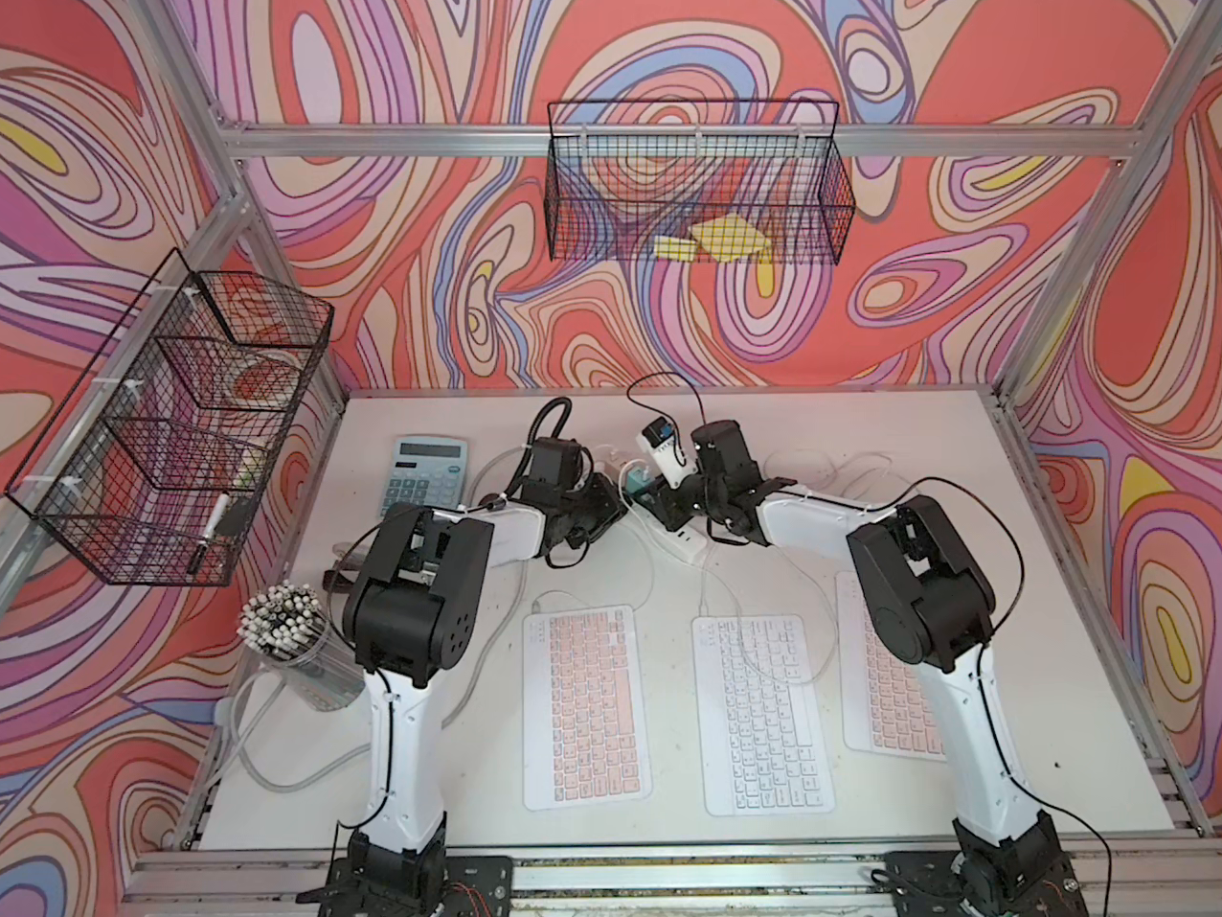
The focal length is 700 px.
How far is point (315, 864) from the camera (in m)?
0.78
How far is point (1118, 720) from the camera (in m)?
0.88
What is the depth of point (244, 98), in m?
0.88
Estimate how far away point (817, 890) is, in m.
0.76
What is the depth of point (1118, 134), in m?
0.92
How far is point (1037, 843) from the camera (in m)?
0.66
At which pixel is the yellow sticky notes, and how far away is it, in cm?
(728, 238), 92.8 cm
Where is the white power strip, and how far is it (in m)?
(690, 540), 1.013 m
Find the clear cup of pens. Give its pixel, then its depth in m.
(283, 623), 0.752 m
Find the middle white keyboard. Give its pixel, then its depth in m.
(763, 752), 0.843 m
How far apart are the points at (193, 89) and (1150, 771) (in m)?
1.41
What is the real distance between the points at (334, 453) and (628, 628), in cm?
57.9
